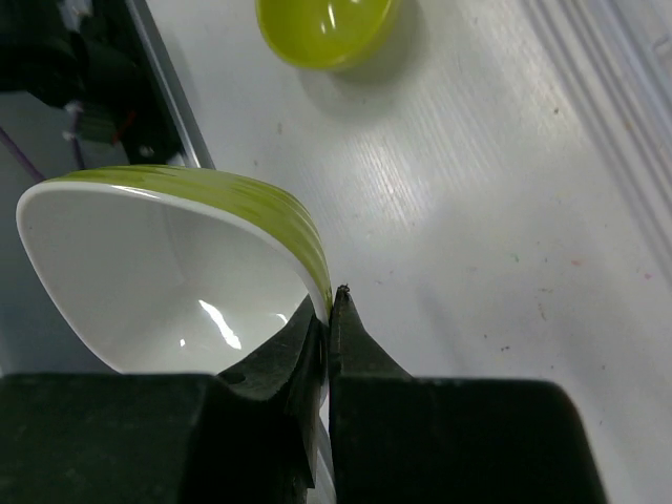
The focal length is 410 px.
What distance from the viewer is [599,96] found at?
0.265 meters

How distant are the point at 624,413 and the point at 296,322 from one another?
27.5 cm

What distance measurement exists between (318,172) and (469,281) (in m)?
0.155

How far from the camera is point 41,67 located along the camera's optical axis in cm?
33.2

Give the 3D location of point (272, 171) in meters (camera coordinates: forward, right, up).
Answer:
(0.379, -0.066, 0.072)

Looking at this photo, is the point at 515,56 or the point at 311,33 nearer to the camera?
the point at 515,56

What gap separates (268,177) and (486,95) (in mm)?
198

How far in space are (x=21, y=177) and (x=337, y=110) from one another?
0.462 metres

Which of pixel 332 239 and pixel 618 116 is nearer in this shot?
pixel 618 116

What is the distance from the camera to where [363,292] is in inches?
13.77

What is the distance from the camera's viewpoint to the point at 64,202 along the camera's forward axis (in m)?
0.129

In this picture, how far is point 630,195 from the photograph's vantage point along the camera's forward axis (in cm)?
26.2

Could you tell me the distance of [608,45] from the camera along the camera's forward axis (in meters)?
0.260

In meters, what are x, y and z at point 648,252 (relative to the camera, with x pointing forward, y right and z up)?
(0.261, 0.194, -0.002)

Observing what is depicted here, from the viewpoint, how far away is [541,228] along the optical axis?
0.286 meters

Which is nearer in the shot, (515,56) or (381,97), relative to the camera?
(515,56)

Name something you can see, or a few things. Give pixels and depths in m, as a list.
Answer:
- bench [473, 210]: 0.305 m
- lime bowl [327, 26]: 0.326 m

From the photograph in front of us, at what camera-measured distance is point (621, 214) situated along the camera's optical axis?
266 millimetres
